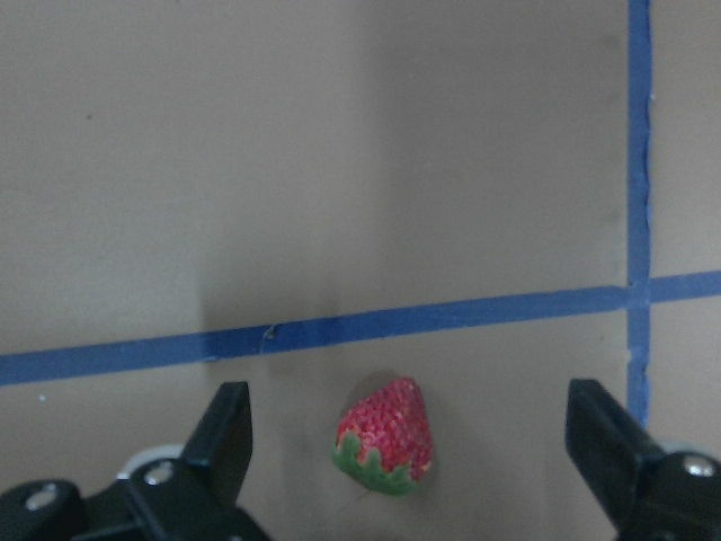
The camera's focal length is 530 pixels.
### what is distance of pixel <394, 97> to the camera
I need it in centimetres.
17.4

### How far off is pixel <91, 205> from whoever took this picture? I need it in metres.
0.161

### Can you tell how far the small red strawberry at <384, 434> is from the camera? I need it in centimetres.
16.1

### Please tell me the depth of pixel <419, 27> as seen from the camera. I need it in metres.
0.173

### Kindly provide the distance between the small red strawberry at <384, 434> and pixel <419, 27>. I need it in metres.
0.131

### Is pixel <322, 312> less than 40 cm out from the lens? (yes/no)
Yes.

